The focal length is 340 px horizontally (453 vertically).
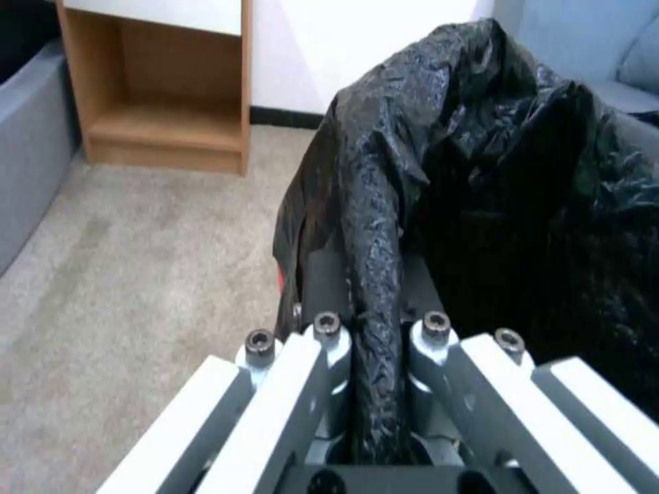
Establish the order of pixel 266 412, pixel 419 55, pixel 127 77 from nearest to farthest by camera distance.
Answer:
pixel 266 412
pixel 419 55
pixel 127 77

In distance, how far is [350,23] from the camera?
1105 mm

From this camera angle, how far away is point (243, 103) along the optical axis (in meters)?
0.857

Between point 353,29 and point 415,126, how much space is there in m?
1.105

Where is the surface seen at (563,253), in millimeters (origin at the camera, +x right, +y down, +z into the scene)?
(139, 4, 199)

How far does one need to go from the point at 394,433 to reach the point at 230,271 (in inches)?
24.30

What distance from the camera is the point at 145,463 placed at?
0.203ft

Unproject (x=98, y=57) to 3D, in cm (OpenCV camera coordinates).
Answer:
(-59.7, -36.1, 85.6)

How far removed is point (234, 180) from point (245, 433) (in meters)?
0.886

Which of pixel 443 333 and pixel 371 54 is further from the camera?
pixel 371 54

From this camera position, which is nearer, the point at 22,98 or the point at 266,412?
the point at 266,412

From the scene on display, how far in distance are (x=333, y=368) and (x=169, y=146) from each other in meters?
0.907

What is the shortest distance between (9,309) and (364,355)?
2.205ft

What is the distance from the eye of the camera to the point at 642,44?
105.3 centimetres

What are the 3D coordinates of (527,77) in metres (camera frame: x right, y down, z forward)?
(0.098, -0.062, 0.165)

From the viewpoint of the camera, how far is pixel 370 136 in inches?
4.78

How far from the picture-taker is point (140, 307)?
569 mm

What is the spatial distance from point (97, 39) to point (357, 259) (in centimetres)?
103.3

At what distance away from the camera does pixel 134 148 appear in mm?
853

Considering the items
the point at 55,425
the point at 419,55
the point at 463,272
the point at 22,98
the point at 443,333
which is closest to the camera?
the point at 443,333

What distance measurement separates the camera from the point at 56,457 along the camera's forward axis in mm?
399

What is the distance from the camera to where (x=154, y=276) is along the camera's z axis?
621 millimetres
